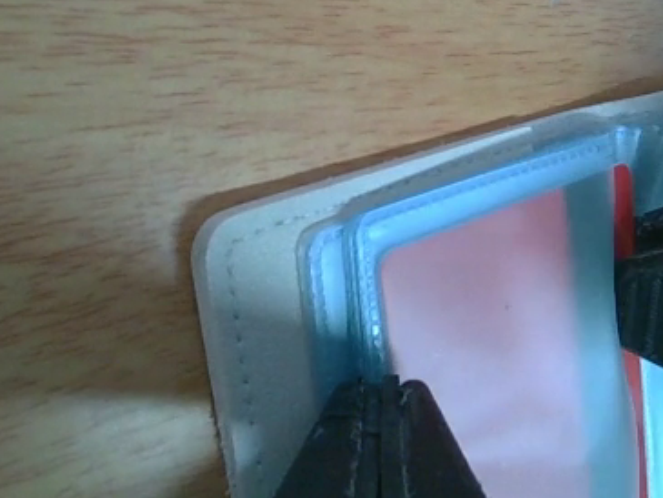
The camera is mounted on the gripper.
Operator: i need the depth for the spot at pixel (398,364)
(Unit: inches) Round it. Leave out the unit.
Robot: 4
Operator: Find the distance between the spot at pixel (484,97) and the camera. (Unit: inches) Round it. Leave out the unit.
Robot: 4
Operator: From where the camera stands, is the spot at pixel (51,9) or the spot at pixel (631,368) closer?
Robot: spot at pixel (51,9)
